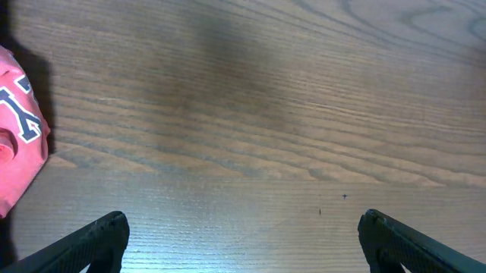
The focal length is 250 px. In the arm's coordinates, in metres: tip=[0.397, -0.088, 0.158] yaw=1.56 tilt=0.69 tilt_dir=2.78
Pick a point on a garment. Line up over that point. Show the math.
Garment: at (24, 128)
Spot straight below the gripper: (199, 198)
Gap right in the image ≈ -0.146 m
Gap up in the image ≈ 0.056 m
Image right, in the arm's axes = (cos(yaw), sin(yaw)) = (cos(1.56), sin(1.56)) = (0.011, 1.000)
Image up, in the arm's axes = (-sin(yaw), cos(yaw)) = (-1.000, 0.011)
Move = gap right · image right + gap up · image up = -0.146 · (0.011, 1.000) + 0.056 · (-1.000, 0.011) = (-0.058, -0.145) m
New position = tip + move = (0.397, -0.088) + (-0.058, -0.145) = (0.339, -0.233) m
Length of the move = √((-0.058)² + (-0.145)²) = 0.156 m
Lined up before the move (within 0.02 m)? 0.156 ≥ 0.02, so no
